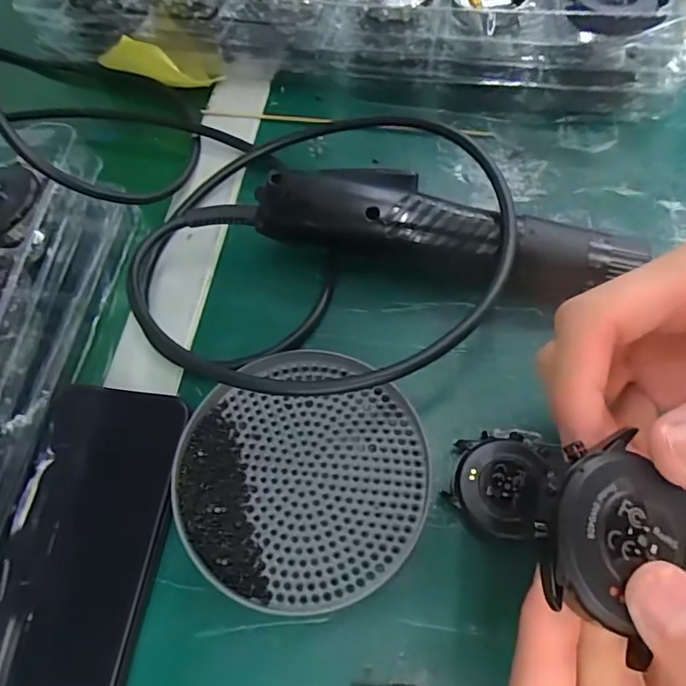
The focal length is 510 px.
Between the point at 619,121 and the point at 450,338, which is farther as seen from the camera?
the point at 619,121

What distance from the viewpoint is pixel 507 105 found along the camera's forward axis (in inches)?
13.17

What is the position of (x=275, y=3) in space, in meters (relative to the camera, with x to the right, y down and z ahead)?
(-0.042, -0.213, 0.321)

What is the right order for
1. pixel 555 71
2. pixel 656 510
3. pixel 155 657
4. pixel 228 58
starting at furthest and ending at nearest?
pixel 228 58 > pixel 555 71 > pixel 155 657 > pixel 656 510

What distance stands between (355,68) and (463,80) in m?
0.07

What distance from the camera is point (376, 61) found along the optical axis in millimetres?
332

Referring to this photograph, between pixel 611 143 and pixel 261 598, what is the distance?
0.33 meters

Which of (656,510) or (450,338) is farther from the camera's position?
(450,338)

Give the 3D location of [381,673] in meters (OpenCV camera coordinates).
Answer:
(0.016, 0.134, 0.208)

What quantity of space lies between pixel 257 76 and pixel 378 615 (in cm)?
33.9

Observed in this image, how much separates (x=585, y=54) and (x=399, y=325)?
19.5 cm

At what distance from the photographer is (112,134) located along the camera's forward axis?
14.35 inches

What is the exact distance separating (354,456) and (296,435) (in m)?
0.03

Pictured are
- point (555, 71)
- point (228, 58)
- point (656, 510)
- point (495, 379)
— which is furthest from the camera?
point (228, 58)

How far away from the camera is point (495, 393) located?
26.1 centimetres

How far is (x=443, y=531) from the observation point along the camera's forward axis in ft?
0.75

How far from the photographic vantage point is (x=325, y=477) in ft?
0.77

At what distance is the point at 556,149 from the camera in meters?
0.32

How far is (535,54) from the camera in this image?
0.30 metres

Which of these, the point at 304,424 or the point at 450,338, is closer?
the point at 450,338

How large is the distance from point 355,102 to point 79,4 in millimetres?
198

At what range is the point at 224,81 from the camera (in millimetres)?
361

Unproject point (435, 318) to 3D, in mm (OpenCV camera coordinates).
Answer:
(50, -14, 278)
